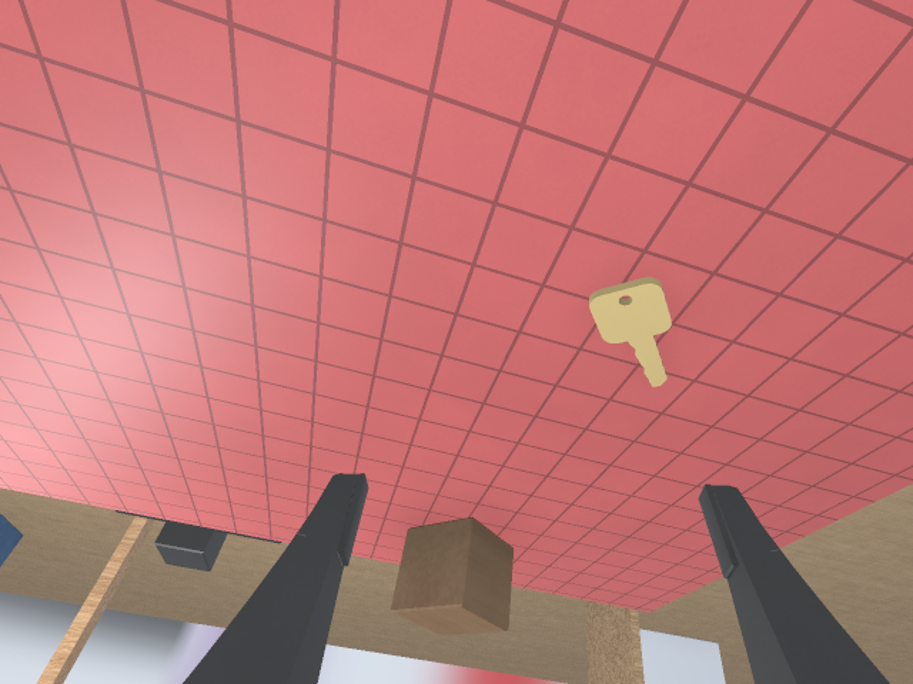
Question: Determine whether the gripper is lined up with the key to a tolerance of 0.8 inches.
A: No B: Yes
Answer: A

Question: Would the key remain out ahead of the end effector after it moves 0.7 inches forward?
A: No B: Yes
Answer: B

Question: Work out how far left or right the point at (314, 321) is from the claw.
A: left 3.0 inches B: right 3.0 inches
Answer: A

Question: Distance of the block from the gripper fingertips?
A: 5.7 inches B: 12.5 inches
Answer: A

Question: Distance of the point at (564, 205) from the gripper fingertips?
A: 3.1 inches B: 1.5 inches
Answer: A

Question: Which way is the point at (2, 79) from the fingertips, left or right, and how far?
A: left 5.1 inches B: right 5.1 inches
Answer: A

